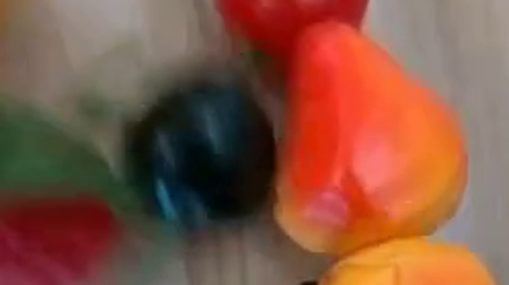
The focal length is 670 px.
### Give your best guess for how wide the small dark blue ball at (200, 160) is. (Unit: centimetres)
About 2 cm

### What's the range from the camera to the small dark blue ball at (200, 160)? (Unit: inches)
About 4 in

